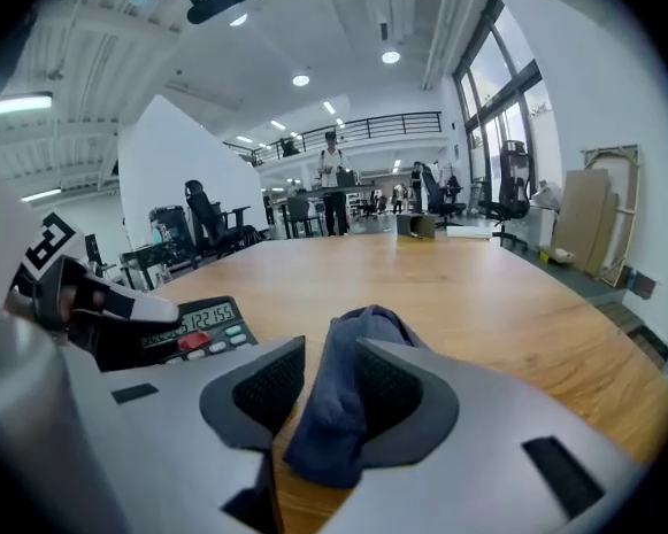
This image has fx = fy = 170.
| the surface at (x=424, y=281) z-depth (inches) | 12 |
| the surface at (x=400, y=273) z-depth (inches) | 13 |
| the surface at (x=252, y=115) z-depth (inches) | 192 |
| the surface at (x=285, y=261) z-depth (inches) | 20 |
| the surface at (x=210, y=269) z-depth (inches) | 21 |
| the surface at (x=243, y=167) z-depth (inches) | 160 |
